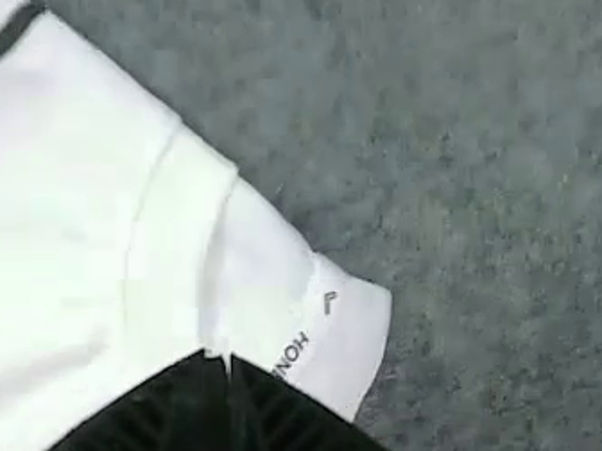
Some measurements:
Q: Is pixel (217, 385) nearer the camera than pixel (280, 93), or is it the reverse?
A: pixel (217, 385)
Q: closest to cam between pixel (233, 369) and pixel (167, 348)?
A: pixel (233, 369)
Q: How far into the scene is the sleeve hem at pixel (334, 337), counting from the camera (cm)? Digits only.
A: 21.2
Q: How far is the sleeve hem at pixel (334, 337) away from pixel (113, 81) (cm)? Digits only.
A: 8.5
Q: What distance is pixel (409, 249) from the camera at (cm)? Digits only.
A: 22.2
Q: Next, the distance between pixel (280, 93) and pixel (167, 348). (in cm) Digits only.
A: 7.1
